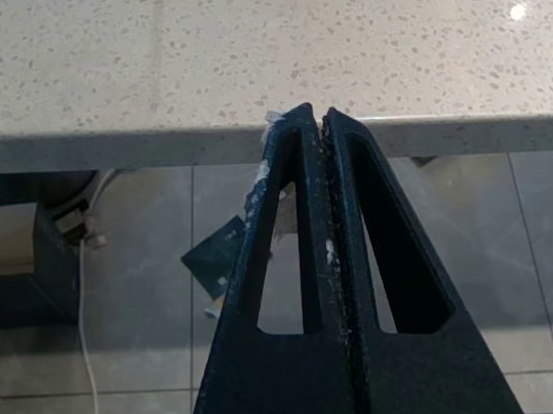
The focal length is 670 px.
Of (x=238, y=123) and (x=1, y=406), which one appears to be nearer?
(x=238, y=123)

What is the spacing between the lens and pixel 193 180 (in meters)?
1.290

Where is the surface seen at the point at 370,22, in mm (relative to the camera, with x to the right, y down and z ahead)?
(50, -98, 345)

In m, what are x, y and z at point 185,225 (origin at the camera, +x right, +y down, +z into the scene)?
(-0.173, 0.035, 1.250)

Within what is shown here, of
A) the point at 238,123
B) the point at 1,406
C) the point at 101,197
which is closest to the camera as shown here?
the point at 238,123

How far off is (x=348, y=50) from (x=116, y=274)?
0.962 meters

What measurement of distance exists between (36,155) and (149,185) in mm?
970

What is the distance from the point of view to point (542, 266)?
3.957ft

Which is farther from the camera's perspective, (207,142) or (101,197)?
(101,197)

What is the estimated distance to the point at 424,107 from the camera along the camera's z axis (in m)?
0.323

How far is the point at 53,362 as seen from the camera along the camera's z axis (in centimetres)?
115.8

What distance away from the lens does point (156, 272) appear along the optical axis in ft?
3.986

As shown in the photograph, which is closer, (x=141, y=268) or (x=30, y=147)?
(x=30, y=147)

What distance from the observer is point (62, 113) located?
317 millimetres

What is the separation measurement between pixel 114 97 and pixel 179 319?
89.7cm

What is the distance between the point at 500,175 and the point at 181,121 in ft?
3.555

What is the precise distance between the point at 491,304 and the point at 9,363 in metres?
0.848

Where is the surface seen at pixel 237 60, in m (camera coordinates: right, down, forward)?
(-0.020, -0.074, 0.331)

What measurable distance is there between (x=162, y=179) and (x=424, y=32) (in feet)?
3.263

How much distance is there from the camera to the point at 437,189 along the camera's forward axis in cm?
128.0

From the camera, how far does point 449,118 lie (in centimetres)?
32.2

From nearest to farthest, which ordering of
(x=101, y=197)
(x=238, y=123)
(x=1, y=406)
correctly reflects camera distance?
(x=238, y=123)
(x=1, y=406)
(x=101, y=197)

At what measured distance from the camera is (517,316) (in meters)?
1.169
